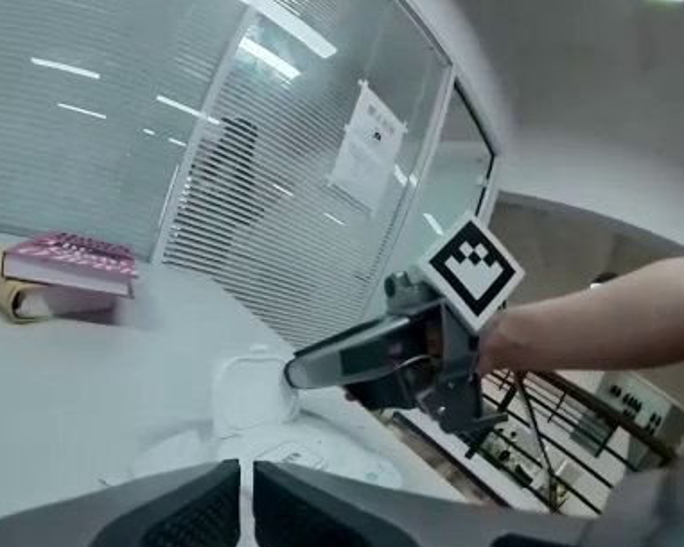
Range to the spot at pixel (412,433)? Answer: 2143 mm
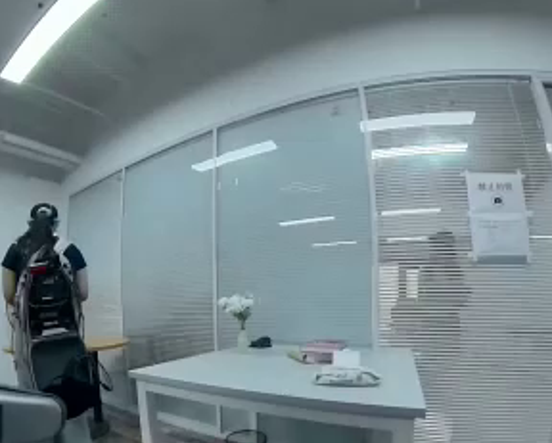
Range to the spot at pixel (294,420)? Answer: 1548 mm
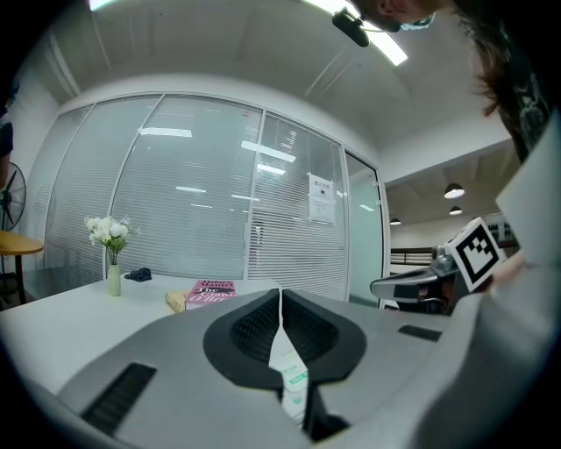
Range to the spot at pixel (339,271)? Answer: 1292 mm
